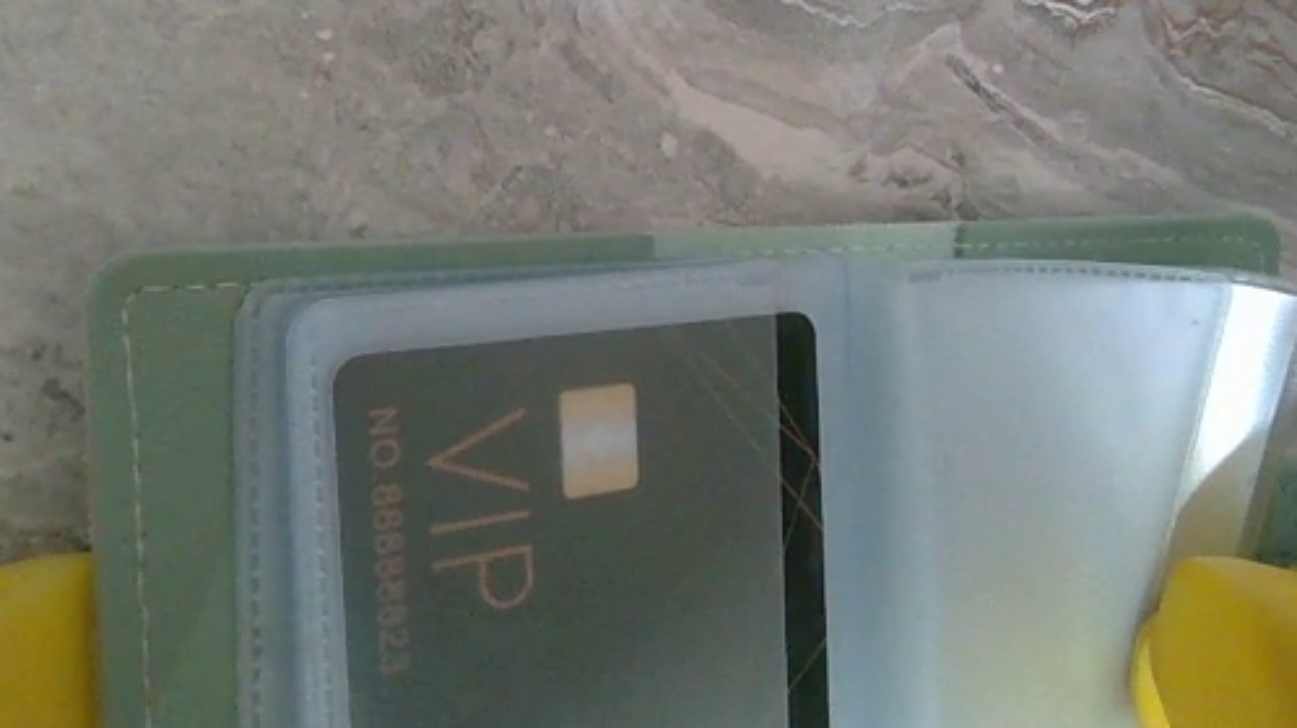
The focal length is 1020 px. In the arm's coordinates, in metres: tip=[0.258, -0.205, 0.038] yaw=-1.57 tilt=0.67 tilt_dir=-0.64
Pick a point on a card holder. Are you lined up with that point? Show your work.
Card holder: pixel (178, 443)
Where the gripper would land if lowered straight down: (591, 583)
Offset right in the image ≈ -0.039 m
Offset up in the image ≈ 0.016 m
Image right, in the arm's axes = (cos(yaw), sin(yaw)) = (cos(-1.57), sin(-1.57)) = (0.001, -1.000)
Image up, in the arm's axes = (-sin(yaw), cos(yaw)) = (1.000, 0.001)
Move = offset right * image right + offset up * image up = -0.039 * (0.001, -1.000) + 0.016 * (1.000, 0.001) = (0.016, 0.039) m
Target = tip + move = (0.258, -0.205) + (0.016, 0.039) = (0.274, -0.166) m
Length of the move = sqrt(0.016^2 + 0.039^2) = 0.042 m
Lined up (within 0.02 m)? 0.042 >= 0.02, so no
